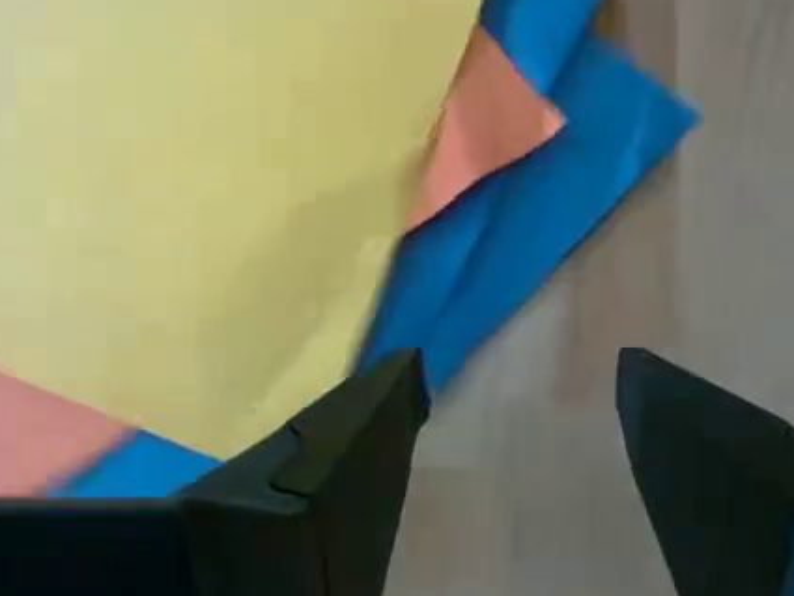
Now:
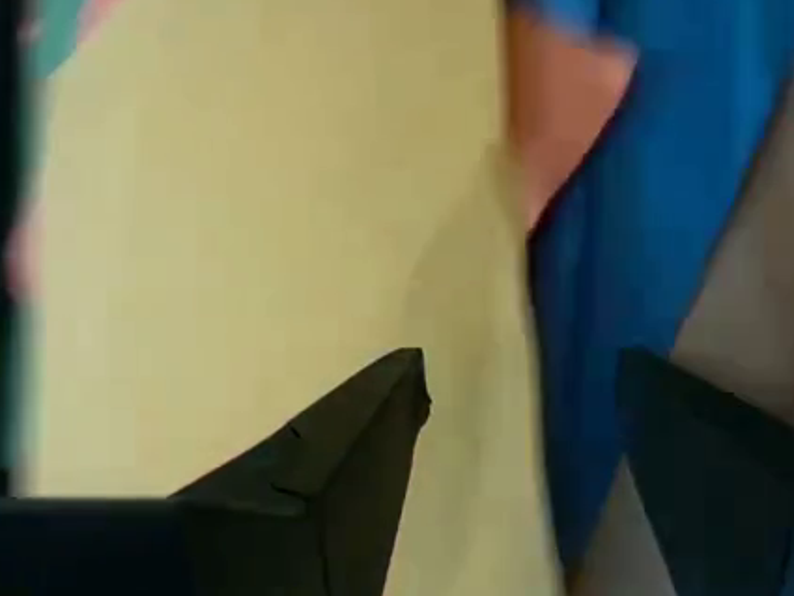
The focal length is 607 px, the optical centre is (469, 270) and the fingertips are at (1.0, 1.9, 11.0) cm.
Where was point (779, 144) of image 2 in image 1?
[617, 224]
